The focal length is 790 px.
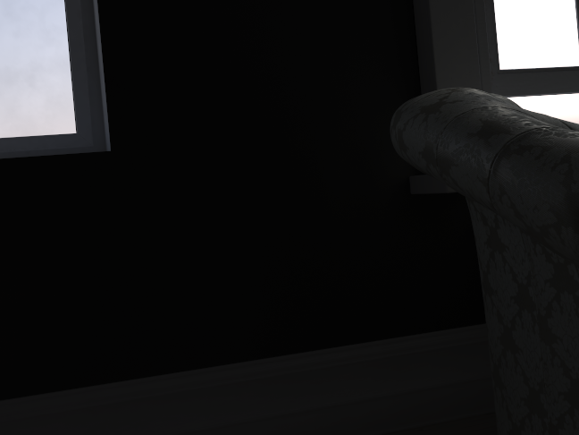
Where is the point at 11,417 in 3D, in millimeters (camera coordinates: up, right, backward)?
(-623, -868, -2554)

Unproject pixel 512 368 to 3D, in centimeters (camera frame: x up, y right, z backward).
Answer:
(-36, 54, -189)

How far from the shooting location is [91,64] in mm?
2908

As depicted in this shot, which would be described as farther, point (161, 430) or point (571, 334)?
point (161, 430)

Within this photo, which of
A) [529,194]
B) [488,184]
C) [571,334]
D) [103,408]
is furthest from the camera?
[103,408]

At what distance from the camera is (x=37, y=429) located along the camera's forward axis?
257 cm

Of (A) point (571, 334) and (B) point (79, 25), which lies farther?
(B) point (79, 25)

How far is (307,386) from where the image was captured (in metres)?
2.80

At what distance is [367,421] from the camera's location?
9.32 ft

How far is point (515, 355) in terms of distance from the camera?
1.87 meters

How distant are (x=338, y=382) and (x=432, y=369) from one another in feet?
1.20

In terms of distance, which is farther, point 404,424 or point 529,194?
point 404,424

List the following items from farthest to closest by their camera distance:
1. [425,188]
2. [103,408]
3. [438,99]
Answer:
[425,188], [103,408], [438,99]

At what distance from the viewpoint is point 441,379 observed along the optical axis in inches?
116

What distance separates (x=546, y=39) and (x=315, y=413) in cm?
167

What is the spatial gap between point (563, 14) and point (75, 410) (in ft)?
7.56

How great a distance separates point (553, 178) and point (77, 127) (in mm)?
2023

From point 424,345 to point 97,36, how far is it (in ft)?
5.29

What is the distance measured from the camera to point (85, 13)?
9.51 feet

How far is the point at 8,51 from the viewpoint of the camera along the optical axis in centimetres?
287

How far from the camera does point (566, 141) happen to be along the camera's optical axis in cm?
135

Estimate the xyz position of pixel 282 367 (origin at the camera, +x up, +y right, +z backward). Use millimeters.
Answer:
(-519, -22, -2782)

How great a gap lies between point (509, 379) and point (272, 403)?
1.07 m
